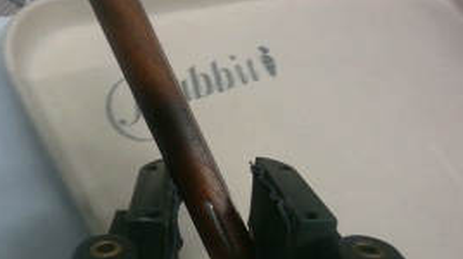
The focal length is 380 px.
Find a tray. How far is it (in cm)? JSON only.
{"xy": [374, 101], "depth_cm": 21.5}
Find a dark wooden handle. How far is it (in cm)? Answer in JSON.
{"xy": [159, 101], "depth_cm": 8.5}
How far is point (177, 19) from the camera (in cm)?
18.4
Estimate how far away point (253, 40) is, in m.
0.198
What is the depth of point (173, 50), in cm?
17.3
